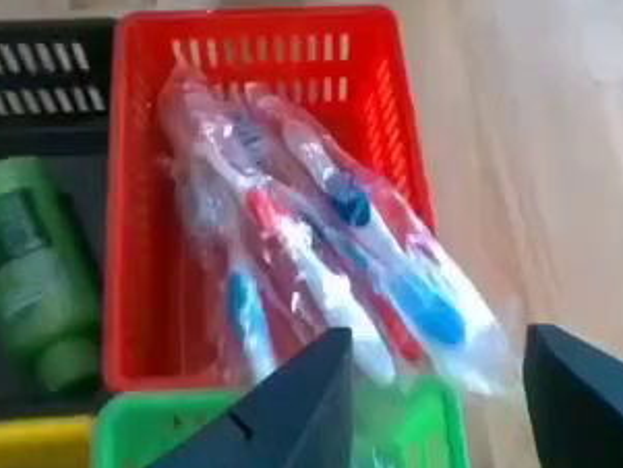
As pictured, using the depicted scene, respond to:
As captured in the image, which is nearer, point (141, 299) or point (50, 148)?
point (141, 299)

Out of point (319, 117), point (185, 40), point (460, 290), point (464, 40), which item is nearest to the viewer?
point (460, 290)

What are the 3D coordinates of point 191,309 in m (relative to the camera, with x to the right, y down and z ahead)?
(-0.048, 0.031, 0.280)

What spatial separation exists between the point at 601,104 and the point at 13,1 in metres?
0.302

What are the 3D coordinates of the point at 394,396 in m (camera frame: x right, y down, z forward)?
(0.027, 0.052, 0.213)

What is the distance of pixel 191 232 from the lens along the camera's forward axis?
27.0cm

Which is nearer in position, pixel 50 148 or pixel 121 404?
pixel 121 404

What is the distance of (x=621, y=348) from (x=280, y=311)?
15.8cm

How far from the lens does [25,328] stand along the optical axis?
259 mm

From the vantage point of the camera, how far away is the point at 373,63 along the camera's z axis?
0.291 m

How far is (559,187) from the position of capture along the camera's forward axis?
0.312 m

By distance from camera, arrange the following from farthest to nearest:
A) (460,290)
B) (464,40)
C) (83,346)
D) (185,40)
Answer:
(464,40)
(185,40)
(83,346)
(460,290)

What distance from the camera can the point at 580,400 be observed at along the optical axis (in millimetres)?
79

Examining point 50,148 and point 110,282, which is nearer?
point 110,282

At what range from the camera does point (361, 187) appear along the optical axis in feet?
0.815

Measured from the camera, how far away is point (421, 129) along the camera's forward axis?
32.4cm

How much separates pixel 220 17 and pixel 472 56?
13.7cm

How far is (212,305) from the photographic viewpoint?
253 mm

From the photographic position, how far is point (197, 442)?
6.9 cm

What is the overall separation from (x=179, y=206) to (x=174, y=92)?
0.047m

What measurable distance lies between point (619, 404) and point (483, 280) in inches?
8.89

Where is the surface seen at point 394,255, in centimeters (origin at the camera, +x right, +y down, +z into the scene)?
(2.8, 0.7, 21.9)

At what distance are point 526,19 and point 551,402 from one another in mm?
310
